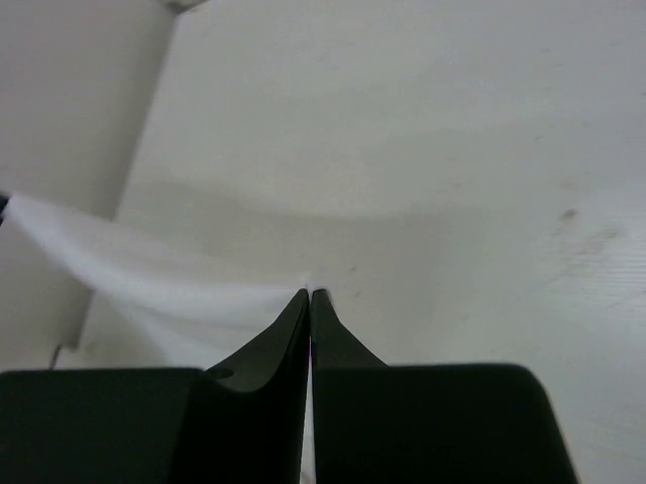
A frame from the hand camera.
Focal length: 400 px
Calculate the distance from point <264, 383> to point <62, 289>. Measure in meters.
0.819 meters
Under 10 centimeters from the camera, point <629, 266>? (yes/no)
No
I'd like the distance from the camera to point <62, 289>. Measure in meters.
0.727 meters
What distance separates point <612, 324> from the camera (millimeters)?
277 millimeters
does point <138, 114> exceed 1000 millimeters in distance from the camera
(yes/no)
No
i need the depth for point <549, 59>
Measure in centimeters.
35.0 centimeters
